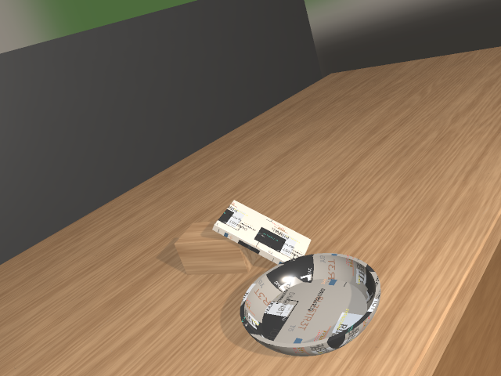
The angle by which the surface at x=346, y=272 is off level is 56 degrees.
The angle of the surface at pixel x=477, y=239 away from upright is 89 degrees.
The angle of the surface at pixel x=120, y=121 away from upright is 0 degrees.
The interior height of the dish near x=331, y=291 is 0.02 metres.
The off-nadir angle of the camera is 69 degrees.
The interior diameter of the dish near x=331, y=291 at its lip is 0.12 metres.
